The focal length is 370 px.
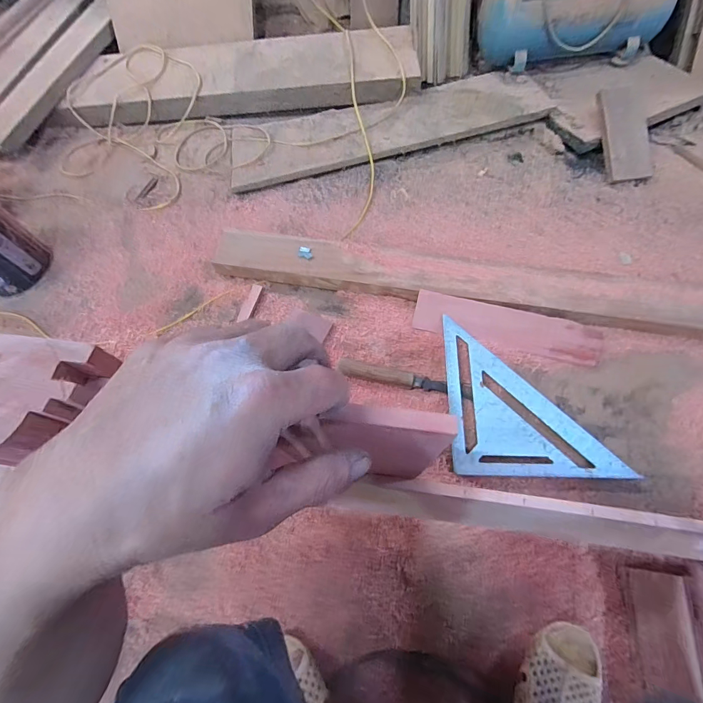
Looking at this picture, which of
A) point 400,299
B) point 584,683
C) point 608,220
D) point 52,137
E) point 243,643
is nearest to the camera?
point 243,643

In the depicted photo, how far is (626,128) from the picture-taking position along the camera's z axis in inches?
34.99

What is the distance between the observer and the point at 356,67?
100.6 centimetres

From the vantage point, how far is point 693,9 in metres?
0.952

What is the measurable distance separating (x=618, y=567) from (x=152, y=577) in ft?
2.425

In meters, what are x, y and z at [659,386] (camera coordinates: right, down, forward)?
(0.568, 0.065, 0.681)

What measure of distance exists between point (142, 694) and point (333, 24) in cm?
164.6

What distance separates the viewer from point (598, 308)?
71.9cm

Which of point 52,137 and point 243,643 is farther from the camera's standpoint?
point 52,137

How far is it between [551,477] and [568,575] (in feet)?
0.467

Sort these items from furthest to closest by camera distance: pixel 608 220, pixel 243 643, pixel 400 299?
1. pixel 608 220
2. pixel 400 299
3. pixel 243 643

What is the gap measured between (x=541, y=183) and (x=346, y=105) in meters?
0.569

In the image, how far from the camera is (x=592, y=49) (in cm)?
99.9

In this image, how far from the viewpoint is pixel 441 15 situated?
102.2cm

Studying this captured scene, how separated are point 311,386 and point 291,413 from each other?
0.018 metres

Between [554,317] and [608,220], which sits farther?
[608,220]

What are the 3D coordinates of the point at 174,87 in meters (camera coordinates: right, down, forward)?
(-0.493, -0.736, 1.031)

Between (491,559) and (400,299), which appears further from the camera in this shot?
(400,299)

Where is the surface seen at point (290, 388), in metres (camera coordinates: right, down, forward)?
(-0.027, 0.016, 0.162)

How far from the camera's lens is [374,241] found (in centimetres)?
86.9

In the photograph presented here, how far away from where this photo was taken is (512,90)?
1.002 meters

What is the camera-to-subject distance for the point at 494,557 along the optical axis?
58.3cm

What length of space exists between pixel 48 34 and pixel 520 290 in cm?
162.5
